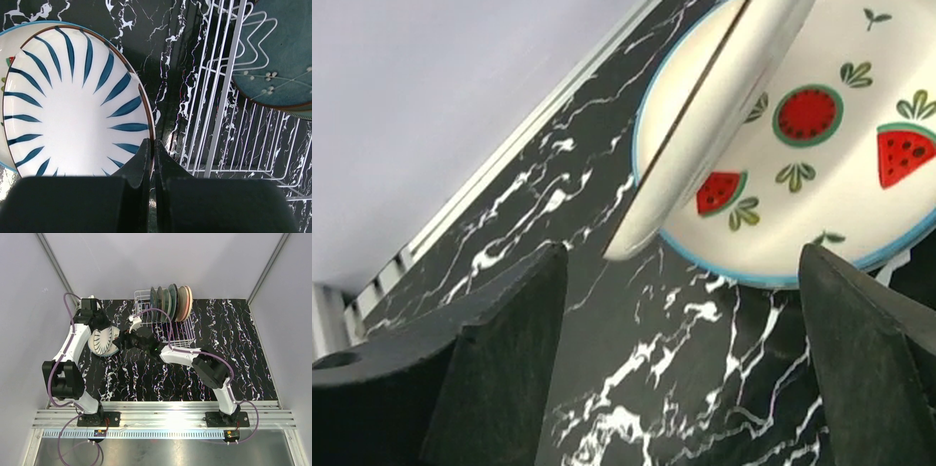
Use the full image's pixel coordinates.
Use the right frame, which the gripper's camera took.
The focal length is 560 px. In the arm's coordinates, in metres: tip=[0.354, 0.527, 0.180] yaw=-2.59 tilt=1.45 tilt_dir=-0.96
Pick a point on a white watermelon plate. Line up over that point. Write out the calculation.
White watermelon plate: at (868, 109)
Spot straight below the gripper: (838, 383)
Offset right in the picture ≈ 0.045 m
Offset up in the picture ≈ 0.132 m
Picture right, in the arm's axes = (cos(yaw), sin(yaw)) = (cos(-2.59), sin(-2.59)) = (-0.852, -0.524)
Picture up, in the arm's axes = (-sin(yaw), cos(yaw)) = (0.524, -0.852)
Move = offset right × picture right + offset up × picture up = 0.045 × (-0.852, -0.524) + 0.132 × (0.524, -0.852) = (0.031, -0.136) m
Goal = tip + move = (0.354, 0.527) + (0.031, -0.136) = (0.385, 0.391) m
Length of the move = √(0.031² + (-0.136)²) = 0.139 m
Already lined up (within 0.02 m)? 0.139 ≥ 0.02, so no
